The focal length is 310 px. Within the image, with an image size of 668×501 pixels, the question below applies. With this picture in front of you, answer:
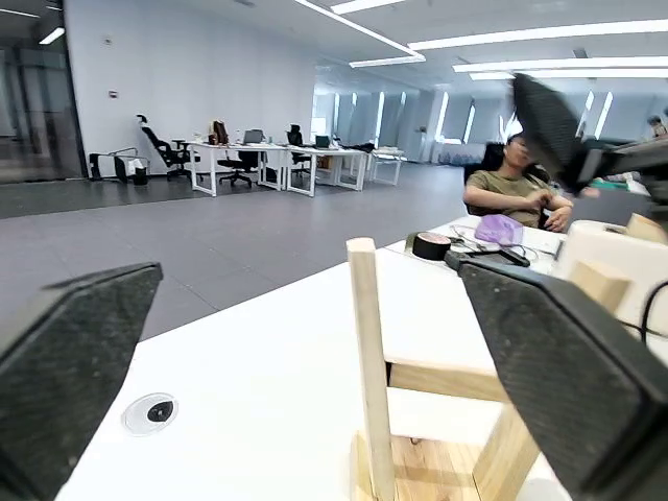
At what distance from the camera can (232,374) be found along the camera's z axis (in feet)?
1.334

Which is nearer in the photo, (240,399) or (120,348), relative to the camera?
(120,348)

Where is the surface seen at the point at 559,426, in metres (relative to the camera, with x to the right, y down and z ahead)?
(0.040, 0.029, 0.055)

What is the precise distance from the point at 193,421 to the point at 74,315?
0.332m

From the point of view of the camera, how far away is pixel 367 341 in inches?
6.86

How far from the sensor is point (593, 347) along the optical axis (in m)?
0.049

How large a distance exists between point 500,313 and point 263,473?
0.301 m

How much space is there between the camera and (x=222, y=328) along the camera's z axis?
0.490 m

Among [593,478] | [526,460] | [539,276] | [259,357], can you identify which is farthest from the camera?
[259,357]

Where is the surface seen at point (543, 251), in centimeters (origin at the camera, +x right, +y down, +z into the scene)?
(67.7, -3.9, 100.9)

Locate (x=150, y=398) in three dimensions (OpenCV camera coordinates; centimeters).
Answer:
(-20.5, 15.4, 36.1)

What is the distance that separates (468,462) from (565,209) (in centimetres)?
141.9

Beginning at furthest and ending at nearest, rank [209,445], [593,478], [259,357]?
[259,357]
[209,445]
[593,478]

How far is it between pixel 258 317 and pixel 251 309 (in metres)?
0.029

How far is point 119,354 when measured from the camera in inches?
3.01

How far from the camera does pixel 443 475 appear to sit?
27.7 cm

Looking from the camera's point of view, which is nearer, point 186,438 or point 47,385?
point 47,385

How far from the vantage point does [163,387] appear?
0.376 meters

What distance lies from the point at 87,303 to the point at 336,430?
12.99 inches

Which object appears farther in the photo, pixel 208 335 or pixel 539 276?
pixel 208 335

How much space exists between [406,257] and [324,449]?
0.539 meters

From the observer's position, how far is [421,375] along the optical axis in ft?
0.657

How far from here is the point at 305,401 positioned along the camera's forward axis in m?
0.378
